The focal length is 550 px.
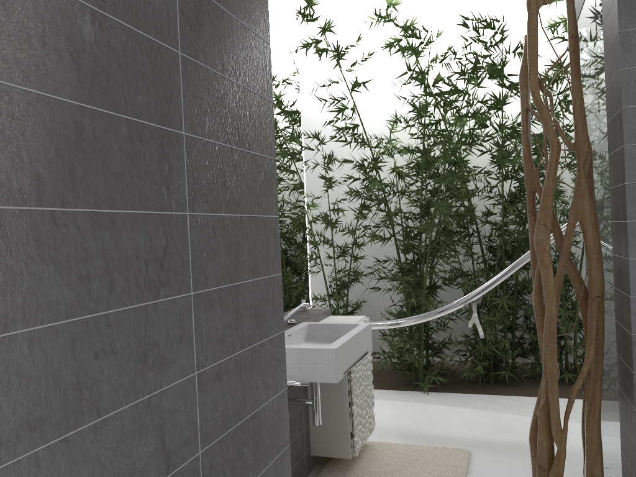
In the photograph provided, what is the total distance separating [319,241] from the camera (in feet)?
21.8

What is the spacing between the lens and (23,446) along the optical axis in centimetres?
59

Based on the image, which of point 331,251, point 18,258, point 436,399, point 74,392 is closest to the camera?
point 18,258

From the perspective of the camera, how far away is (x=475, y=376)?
5.20 metres

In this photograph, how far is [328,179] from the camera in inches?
216

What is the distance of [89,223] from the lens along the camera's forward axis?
2.29 ft

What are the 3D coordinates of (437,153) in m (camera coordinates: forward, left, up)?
(6.18, -1.34, 0.95)

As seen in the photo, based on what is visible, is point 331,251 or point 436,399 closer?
point 436,399

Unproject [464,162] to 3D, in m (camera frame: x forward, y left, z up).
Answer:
(5.91, -1.57, 0.82)

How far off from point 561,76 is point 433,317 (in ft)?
8.04

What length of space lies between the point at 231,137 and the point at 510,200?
4748 millimetres

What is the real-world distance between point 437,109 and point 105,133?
5.82 meters

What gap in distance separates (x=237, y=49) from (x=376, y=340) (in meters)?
5.64

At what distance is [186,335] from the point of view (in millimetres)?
895

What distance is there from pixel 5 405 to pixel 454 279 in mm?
5041

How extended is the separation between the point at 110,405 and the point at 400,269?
4.92 metres

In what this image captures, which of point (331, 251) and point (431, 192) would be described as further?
point (331, 251)

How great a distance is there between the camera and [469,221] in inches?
214

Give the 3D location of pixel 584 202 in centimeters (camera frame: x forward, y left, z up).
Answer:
(208, -100, 13)

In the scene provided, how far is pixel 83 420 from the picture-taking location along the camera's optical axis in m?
0.67

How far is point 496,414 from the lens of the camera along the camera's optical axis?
3.89m

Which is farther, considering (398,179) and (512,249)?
(398,179)

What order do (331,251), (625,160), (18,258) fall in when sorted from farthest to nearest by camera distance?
(331,251)
(625,160)
(18,258)
